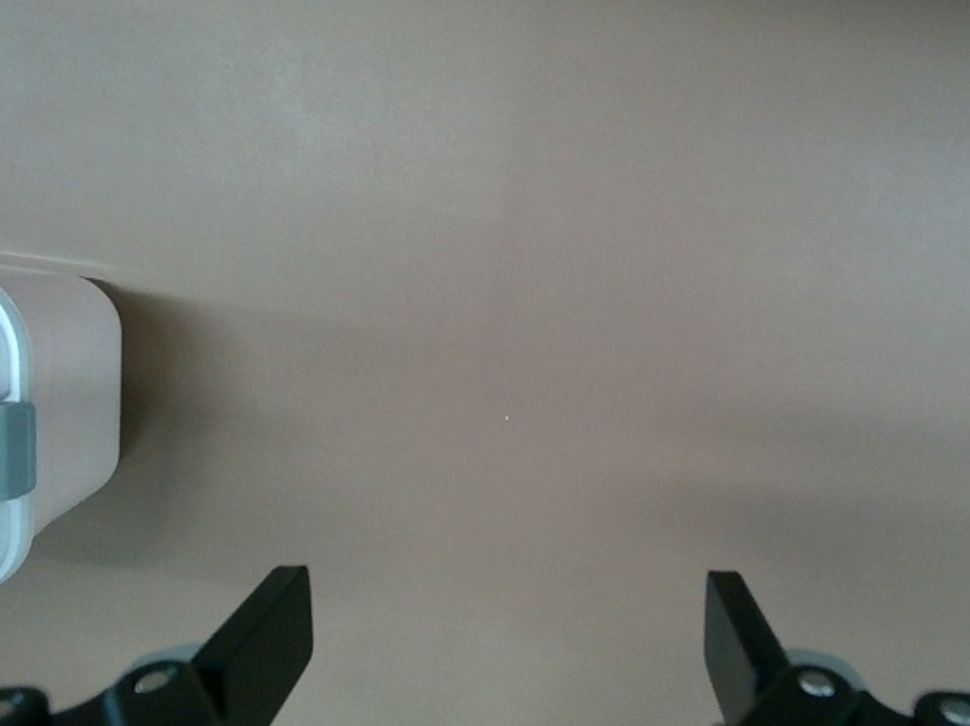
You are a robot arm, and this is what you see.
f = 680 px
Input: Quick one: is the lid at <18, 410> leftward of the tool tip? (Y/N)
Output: Y
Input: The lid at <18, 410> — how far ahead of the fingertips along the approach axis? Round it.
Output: 10 inches.
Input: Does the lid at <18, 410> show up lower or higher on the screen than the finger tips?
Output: Higher.
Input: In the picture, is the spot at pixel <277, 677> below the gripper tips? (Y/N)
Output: Y.
